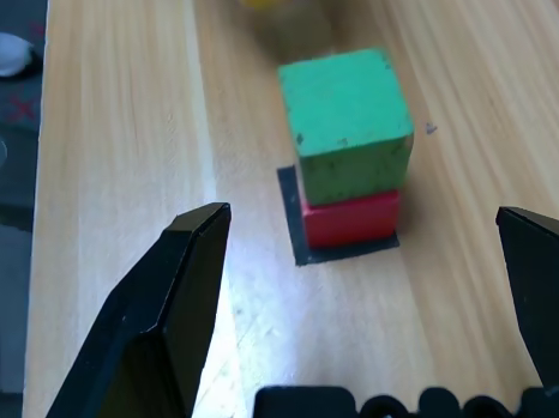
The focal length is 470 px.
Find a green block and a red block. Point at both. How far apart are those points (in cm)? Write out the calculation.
Green block: pixel (350, 123), depth ~ 17.1 cm
Red block: pixel (361, 219), depth ~ 20.8 cm
Gap in the image plane ~ 3.7 cm
Depth gap = 20.8 - 17.1 = 3.7 cm
Total distance = sqrt(gap in the image plane**2 + depth gap**2) = sqrt(3.7**2 + 3.7**2) = 5.2 cm
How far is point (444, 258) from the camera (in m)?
0.220
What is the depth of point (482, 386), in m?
0.194
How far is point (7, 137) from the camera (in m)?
0.416
